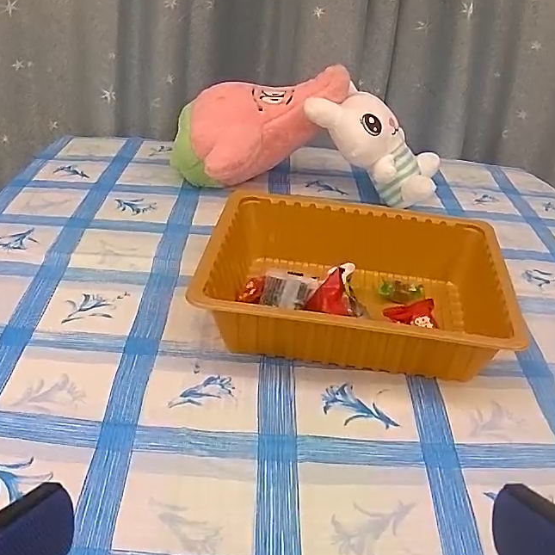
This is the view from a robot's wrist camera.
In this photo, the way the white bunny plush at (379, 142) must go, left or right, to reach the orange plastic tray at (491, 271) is right.
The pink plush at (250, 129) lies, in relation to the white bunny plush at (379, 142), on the left side of it in the image.
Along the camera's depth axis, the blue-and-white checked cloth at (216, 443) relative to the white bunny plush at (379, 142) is closer.
